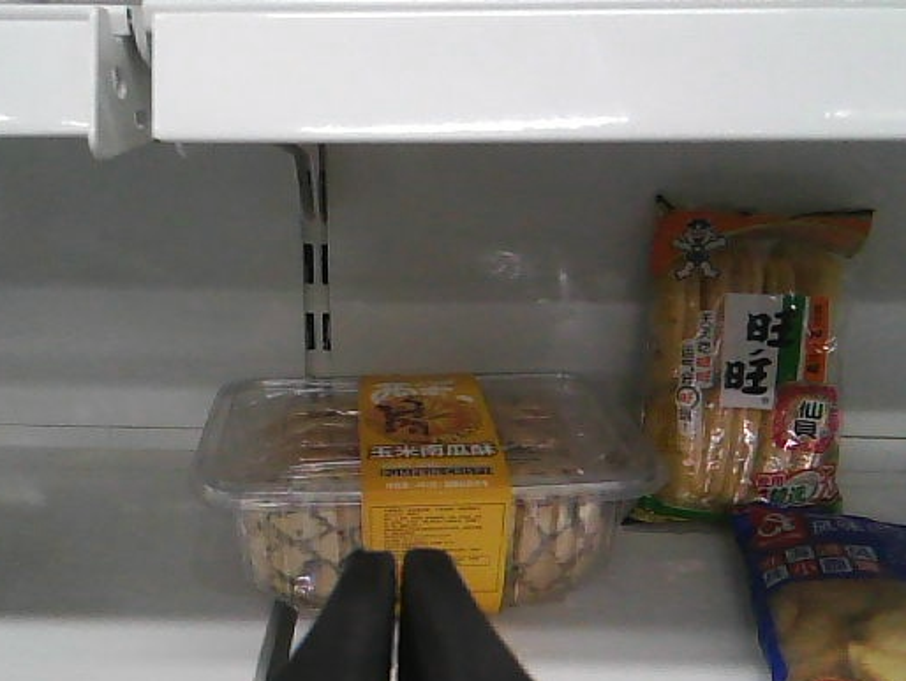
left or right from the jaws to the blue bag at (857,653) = right
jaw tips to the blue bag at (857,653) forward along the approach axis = 224mm
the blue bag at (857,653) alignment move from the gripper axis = right by 209mm, down by 179mm
